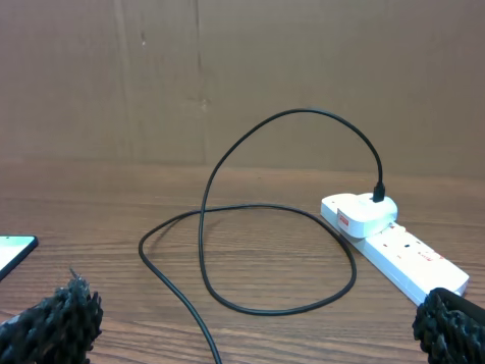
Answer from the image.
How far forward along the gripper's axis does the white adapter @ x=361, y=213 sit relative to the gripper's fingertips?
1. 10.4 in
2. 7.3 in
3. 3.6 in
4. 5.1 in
1
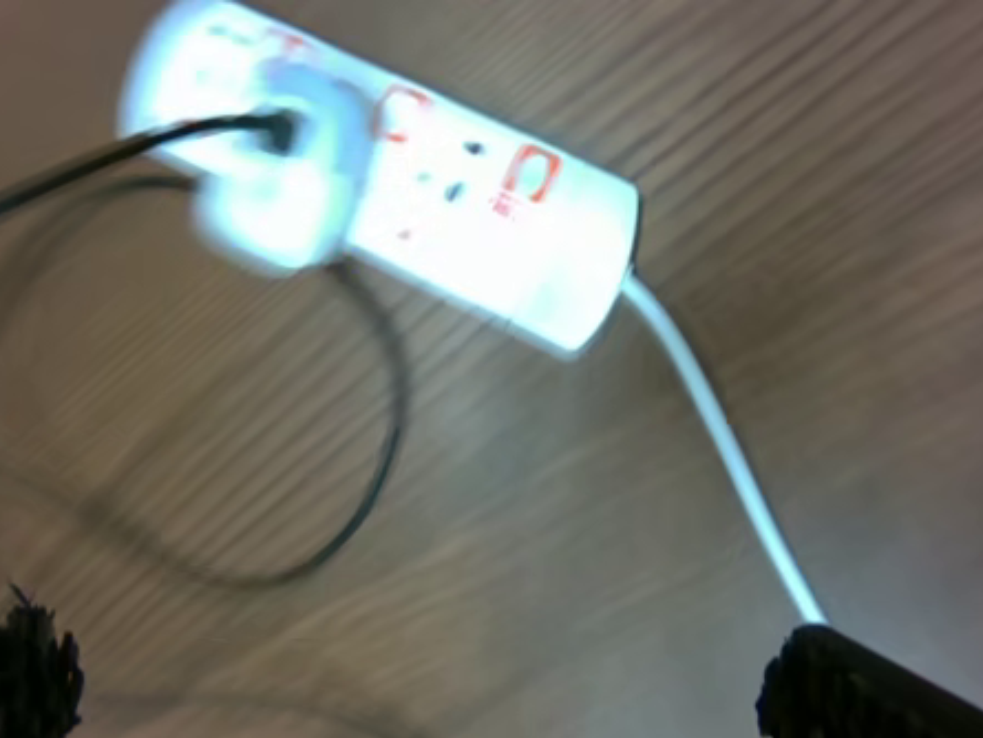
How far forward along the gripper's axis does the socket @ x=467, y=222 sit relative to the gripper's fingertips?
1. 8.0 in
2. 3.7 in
1
